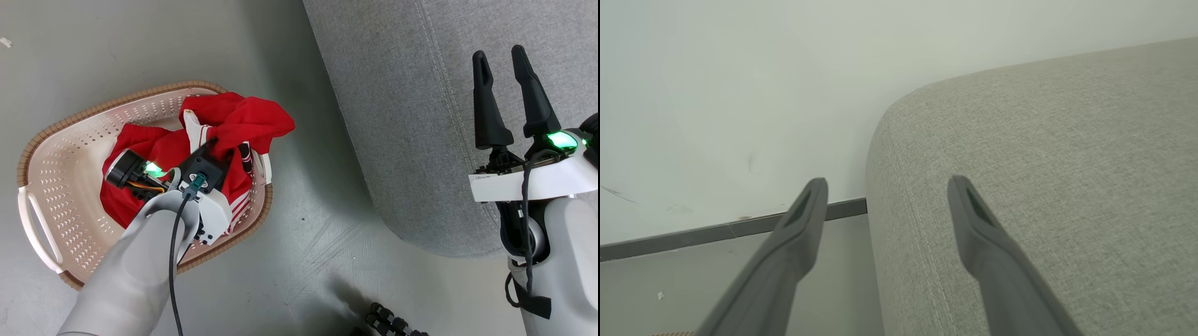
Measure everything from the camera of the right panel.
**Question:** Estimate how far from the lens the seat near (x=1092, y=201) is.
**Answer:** Approx. 18 centimeters.

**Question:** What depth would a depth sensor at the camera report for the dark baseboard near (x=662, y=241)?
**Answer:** Approx. 58 centimeters.

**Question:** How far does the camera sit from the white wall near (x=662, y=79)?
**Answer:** Approx. 39 centimeters.

